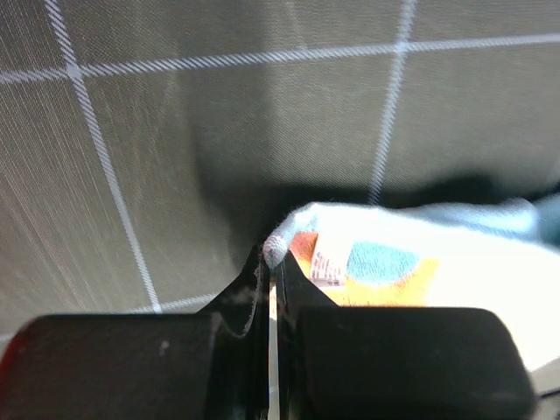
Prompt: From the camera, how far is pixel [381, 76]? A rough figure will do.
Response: 123 millimetres

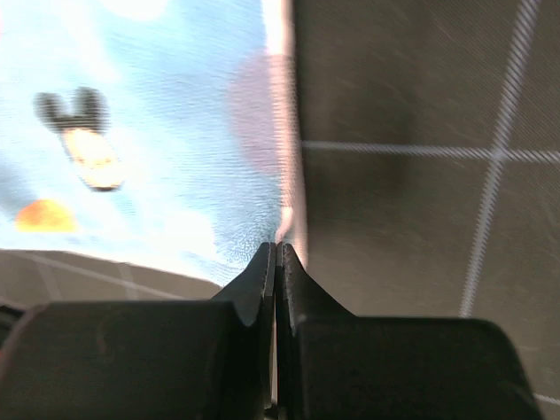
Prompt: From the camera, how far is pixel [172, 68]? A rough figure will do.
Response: 149 millimetres

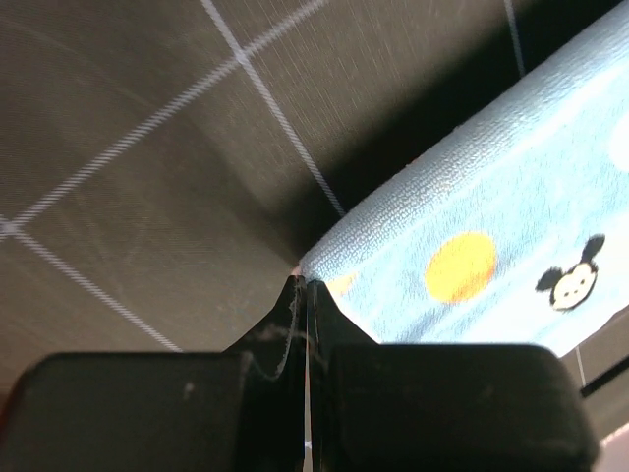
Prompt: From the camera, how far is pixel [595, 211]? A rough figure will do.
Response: 224 millimetres

